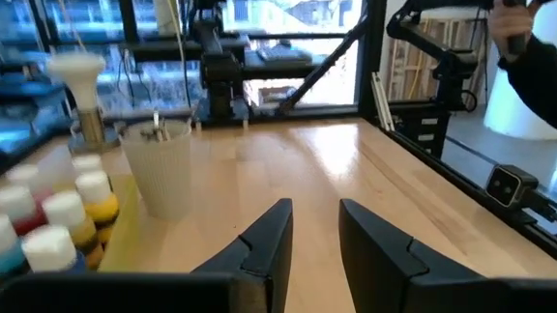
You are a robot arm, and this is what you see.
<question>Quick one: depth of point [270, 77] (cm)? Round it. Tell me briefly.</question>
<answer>Roughly 120 centimeters.</answer>
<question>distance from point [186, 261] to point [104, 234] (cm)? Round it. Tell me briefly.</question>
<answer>9 centimeters</answer>
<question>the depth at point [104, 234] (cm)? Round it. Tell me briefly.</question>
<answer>About 30 centimeters from the camera.</answer>
